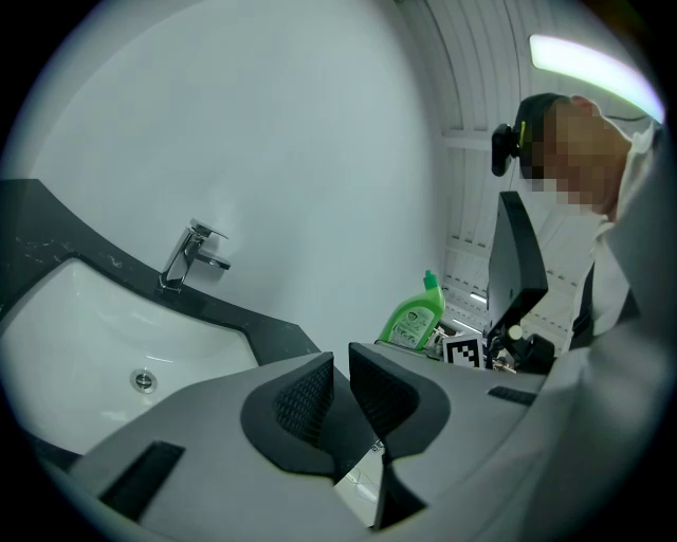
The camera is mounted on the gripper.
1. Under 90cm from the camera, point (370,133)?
yes
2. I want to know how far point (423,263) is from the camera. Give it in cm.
173.2cm
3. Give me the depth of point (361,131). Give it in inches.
20.7in
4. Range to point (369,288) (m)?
1.017m
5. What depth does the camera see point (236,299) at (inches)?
17.7in
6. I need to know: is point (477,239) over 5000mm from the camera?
no
